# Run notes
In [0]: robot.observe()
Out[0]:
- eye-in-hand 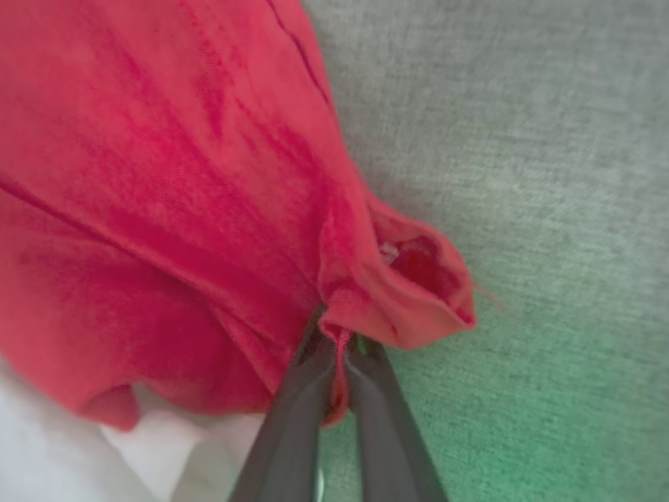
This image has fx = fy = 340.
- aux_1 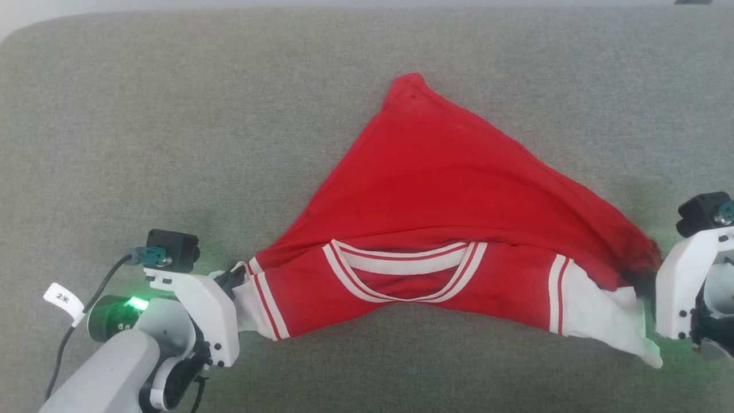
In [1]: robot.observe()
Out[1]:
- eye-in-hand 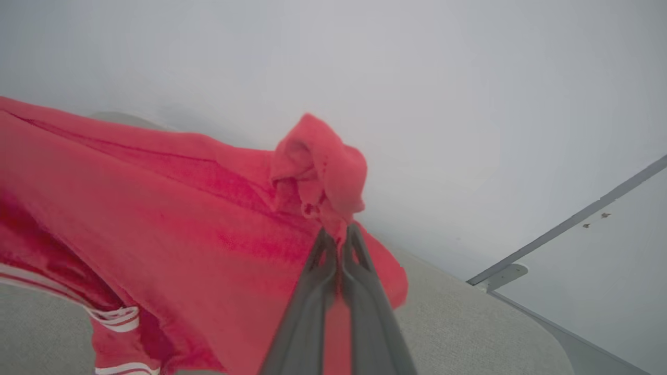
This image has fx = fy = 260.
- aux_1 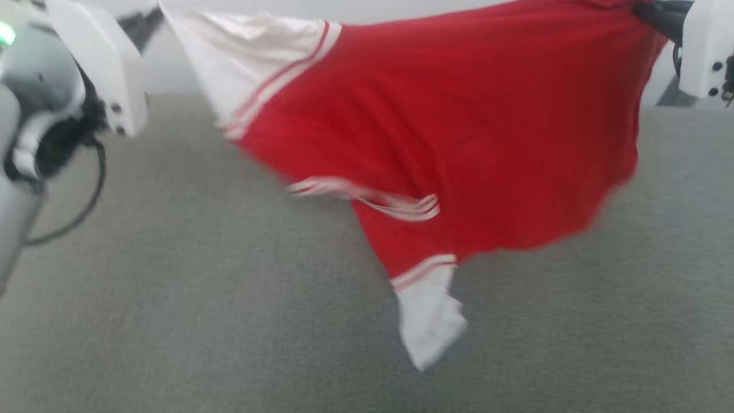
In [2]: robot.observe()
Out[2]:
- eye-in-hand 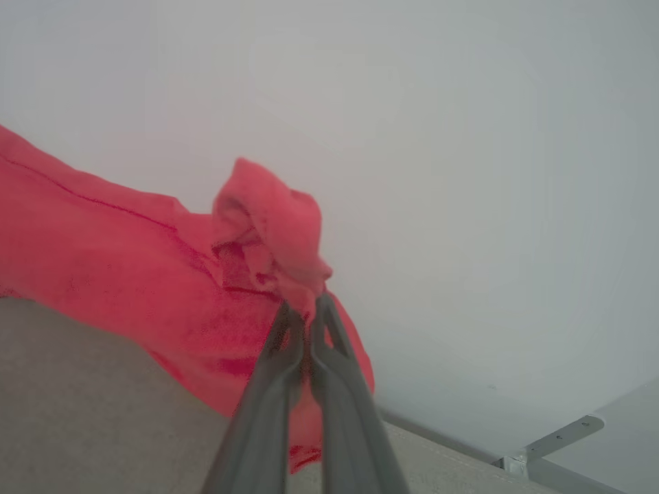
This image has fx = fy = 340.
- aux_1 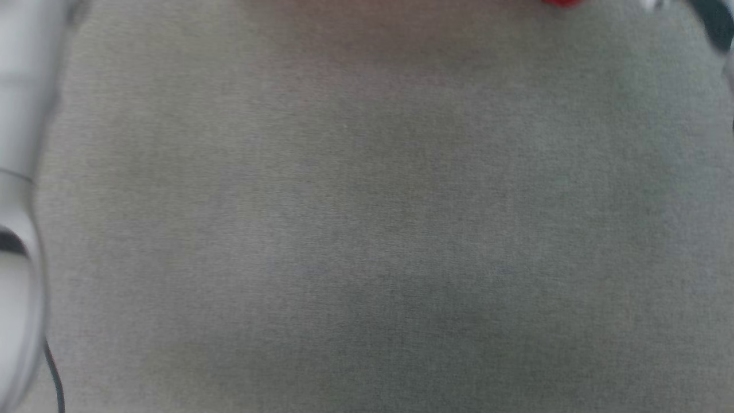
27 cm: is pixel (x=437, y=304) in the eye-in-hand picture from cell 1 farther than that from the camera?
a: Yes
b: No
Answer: a
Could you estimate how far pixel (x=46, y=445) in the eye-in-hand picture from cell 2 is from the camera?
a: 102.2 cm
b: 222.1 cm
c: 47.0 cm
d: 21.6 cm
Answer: d
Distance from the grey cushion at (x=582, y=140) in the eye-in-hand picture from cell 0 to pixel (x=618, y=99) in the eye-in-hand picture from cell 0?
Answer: 1.0 cm
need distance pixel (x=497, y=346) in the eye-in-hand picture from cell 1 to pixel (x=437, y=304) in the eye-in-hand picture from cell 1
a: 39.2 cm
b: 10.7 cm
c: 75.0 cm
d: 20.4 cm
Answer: b
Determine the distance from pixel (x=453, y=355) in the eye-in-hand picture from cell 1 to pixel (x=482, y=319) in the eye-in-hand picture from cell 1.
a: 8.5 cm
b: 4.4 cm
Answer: a
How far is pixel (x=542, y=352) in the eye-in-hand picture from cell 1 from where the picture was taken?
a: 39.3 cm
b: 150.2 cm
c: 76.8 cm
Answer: a
